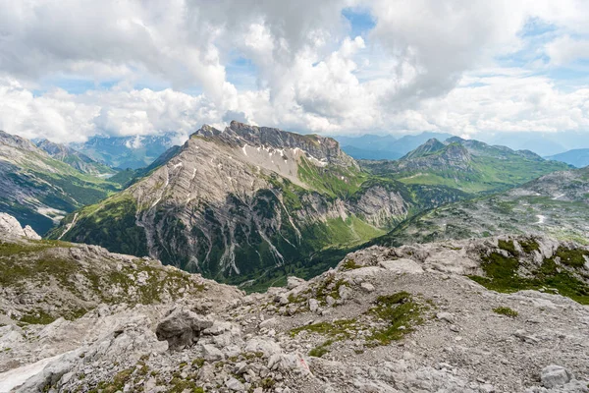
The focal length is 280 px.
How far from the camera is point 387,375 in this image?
70.9 feet

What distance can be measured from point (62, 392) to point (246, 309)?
28846 mm

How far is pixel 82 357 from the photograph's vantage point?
2692 centimetres

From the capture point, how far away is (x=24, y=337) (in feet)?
179

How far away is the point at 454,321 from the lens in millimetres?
31547

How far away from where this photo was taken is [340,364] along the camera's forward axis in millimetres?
22328

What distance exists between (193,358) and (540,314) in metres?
38.8

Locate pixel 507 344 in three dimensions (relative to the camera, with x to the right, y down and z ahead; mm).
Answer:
(19776, 13747, 26047)

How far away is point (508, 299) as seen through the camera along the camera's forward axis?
3809 cm

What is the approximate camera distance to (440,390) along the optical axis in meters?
20.0

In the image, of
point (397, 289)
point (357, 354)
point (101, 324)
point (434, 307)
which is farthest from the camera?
point (101, 324)

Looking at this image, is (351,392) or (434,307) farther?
(434,307)

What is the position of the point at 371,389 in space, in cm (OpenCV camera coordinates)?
(522, 1306, 1895)

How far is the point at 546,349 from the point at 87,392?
3698 cm

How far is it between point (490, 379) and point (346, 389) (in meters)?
11.4

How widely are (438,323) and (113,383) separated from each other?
102 feet

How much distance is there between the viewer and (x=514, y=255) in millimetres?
65125

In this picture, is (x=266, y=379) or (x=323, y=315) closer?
(x=266, y=379)

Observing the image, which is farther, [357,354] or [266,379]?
[357,354]

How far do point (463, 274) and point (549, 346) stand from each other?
36230 mm

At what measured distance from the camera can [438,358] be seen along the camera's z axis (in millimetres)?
24844

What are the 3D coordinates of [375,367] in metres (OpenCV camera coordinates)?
(6.57, 13.89, 22.70)

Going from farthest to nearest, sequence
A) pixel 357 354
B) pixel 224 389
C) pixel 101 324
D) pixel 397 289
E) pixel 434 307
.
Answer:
1. pixel 101 324
2. pixel 397 289
3. pixel 434 307
4. pixel 357 354
5. pixel 224 389
